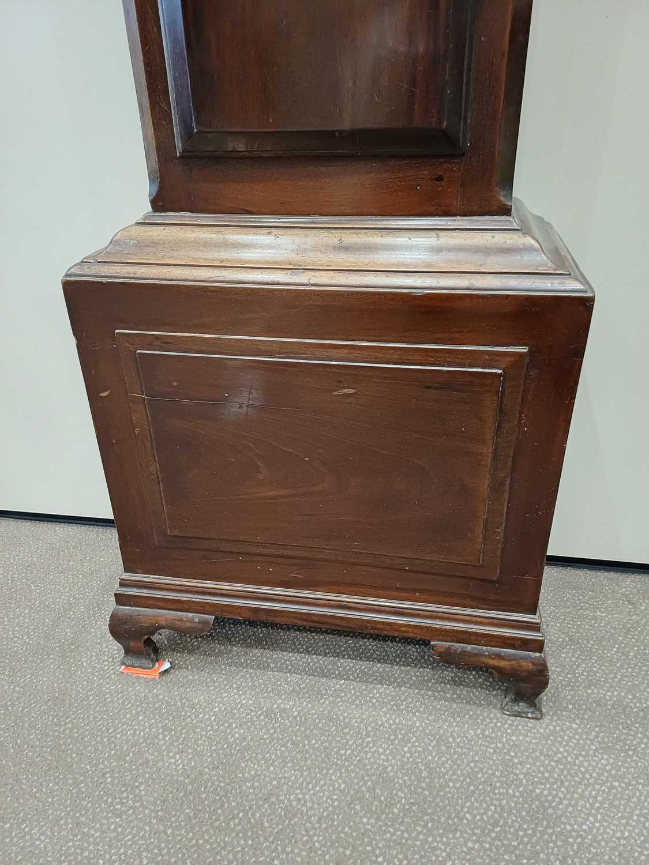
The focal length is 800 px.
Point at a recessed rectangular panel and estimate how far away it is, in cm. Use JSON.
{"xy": [328, 449], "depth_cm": 81.6}
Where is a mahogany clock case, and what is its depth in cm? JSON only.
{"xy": [337, 425], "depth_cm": 80.2}
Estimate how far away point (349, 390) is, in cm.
78.3
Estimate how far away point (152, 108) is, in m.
0.770
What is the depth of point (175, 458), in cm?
85.9
